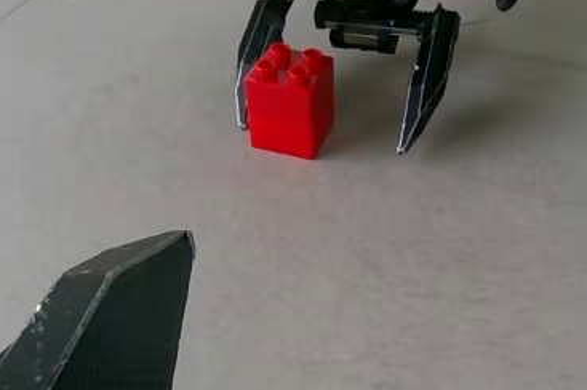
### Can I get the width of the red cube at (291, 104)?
3.9 centimetres

